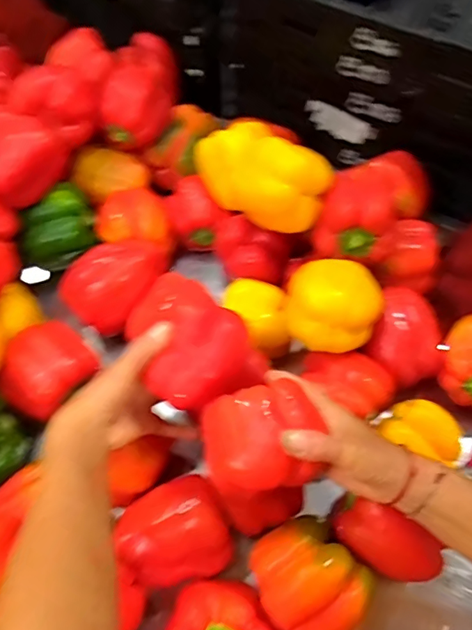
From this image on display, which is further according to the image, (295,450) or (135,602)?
(135,602)

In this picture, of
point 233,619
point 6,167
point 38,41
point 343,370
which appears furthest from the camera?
point 38,41

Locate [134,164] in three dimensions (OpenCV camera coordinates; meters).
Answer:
(-0.127, -0.187, 0.634)

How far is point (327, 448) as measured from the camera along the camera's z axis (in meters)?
0.354

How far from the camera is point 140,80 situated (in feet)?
1.981

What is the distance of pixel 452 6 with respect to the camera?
55.3 cm

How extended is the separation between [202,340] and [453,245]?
364 millimetres

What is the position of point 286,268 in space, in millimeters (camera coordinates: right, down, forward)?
(58, -50, 564)

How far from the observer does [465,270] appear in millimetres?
575

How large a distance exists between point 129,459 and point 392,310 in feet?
1.000

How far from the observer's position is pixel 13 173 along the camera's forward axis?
1.807 ft

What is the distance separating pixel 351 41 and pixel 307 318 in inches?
12.12

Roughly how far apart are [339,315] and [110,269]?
25.6 cm

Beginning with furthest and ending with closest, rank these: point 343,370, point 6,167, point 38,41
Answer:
point 38,41
point 6,167
point 343,370

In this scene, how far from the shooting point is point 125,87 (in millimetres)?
597

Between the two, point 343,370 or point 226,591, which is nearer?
point 226,591

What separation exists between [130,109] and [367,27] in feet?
0.898

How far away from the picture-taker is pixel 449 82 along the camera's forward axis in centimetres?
52.2

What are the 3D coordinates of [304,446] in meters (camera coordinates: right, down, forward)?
(0.049, 0.095, 0.351)

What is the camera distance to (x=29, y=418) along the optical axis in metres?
0.523

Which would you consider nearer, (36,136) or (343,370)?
(343,370)

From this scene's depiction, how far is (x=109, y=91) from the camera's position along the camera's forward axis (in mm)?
590

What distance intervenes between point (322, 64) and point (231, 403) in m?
0.426
